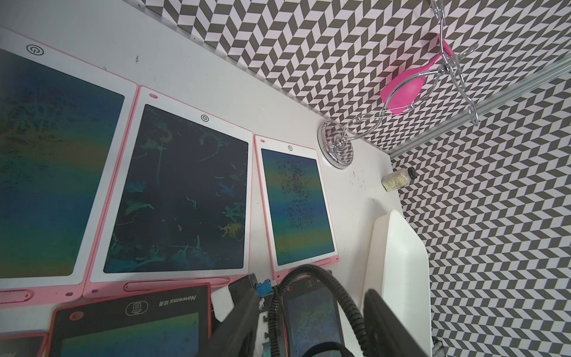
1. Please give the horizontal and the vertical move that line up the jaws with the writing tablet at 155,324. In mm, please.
The horizontal and vertical correction to target the writing tablet at 155,324 is 176 mm to the left and 160 mm down.
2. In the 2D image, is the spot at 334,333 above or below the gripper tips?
The spot at 334,333 appears below the gripper tips in the 2D image.
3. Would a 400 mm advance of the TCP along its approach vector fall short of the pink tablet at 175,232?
no
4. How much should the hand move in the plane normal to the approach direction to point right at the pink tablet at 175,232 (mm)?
In the gripper frame, pointing the fingers straight at the pink tablet at 175,232 calls for a shift of 182 mm to the left and 98 mm down.
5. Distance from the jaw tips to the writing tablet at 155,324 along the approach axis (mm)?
Measured along the approach axis, the fingertips are short of the writing tablet at 155,324 by 86 mm.
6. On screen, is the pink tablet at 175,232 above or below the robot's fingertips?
The pink tablet at 175,232 appears above the robot's fingertips in the 2D image.
